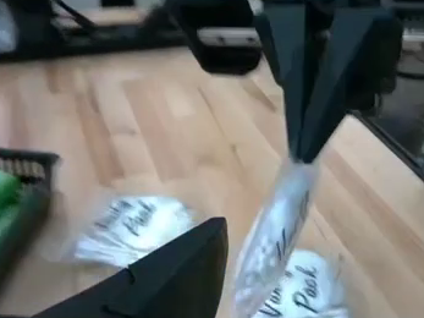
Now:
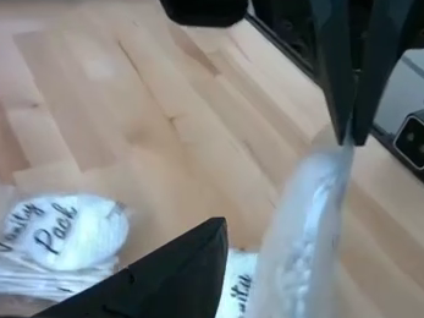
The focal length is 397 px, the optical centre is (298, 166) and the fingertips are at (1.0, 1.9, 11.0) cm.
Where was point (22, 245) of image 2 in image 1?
[114, 227]
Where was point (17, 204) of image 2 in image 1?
[114, 200]
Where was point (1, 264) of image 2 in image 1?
[99, 240]
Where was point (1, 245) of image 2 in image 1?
[100, 226]
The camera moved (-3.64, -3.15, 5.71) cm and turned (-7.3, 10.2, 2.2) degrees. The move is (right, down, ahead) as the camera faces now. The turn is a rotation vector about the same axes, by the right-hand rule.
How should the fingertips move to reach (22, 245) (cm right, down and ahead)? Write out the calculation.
Same point in image 1: (114, 227)
Lens distortion: small
With the camera's turn undone = (114, 227) rotated by (7.3, -10.2, -2.2) degrees = (24, 189)
Disparity in y = 189 - 245 = -56 px
Pixels from centre = 189 - 166 = 23 px
Depth = (focal length * move down - pixels from centre * move ahead) / disparity = (397 * (-3.15) - 23 * 5.71) / (-56) = (-1250.55 - 131.33) / (-56) = -1381.88 / (-56) = 24.7 cm
Right of the camera ≈ -17.4 cm
Down from the camera ≈ 5.0 cm
From the fingertips = (right, down, depth) - fingertips = (-17.4, 5.0, 24.7) - (1.0, 1.9, 11.0) = (-18.4, 3.1, 13.7) cm
Between the fingers? no
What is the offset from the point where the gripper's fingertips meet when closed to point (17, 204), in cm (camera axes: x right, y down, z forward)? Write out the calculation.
Same point in image 1: (114, 200)
Lens distortion: small
With the camera's turn undone = (114, 200) rotated by (7.3, -10.2, -2.2) degrees = (21, 159)
Disparity in y = 159 - 204 = -45 px
Pixels from centre = 159 - 166 = -7 px
Depth = (focal length * move down - pixels from centre * move ahead) / disparity = (397 * (-3.15) - (-7) * 5.71) / (-45) = (-1250.55 - (-39.97)) / (-45) = -1210.58 / (-45) = 26.9 cm
Right of the camera ≈ -19.2 cm
Down from the camera ≈ 2.6 cm
From the fingertips = (right, down, depth) - fingertips = (-19.2, 2.6, 26.9) - (1.0, 1.9, 11.0) = (-20.2, 0.7, 15.9) cm
Between the fingers? no
